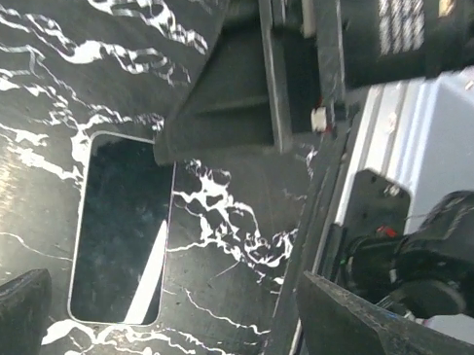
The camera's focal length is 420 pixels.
<question>camera to the phone @ <127, 185> distance pls
Measure in cm.</question>
<answer>34.1</answer>
<question>What is the lateral distance, with direction, from the gripper tips to the phone @ <127, 185>? Measure in cm. Positive means right.</question>
<answer>-4.0</answer>
